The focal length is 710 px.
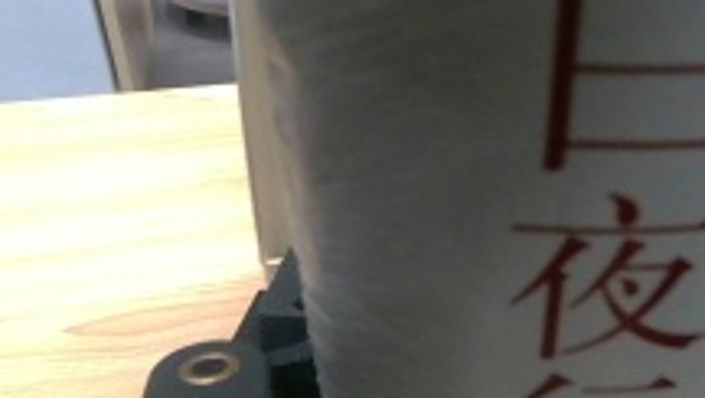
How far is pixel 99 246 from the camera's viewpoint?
299 mm

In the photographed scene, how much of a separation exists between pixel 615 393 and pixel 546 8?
3.4 cm

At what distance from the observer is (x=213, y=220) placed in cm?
31.1

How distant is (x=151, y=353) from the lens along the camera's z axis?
25.0 cm

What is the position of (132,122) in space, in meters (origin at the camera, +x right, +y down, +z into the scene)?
(-0.111, -0.039, 0.381)

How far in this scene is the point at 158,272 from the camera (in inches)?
11.21

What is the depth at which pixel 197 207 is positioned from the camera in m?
0.319

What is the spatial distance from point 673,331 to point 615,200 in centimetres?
1.4

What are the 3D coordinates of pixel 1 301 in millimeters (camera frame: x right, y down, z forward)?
(-126, 38, 273)

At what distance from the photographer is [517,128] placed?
0.047m

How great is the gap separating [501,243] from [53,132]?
0.359m

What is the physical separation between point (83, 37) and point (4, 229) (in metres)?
1.193

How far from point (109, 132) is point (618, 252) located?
35.3cm

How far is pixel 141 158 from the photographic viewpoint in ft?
1.154

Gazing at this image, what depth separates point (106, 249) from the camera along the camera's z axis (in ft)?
0.972

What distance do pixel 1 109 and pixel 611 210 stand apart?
39.9cm

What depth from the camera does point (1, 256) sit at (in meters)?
0.295

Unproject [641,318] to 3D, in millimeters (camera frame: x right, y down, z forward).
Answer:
(23, 9, 54)
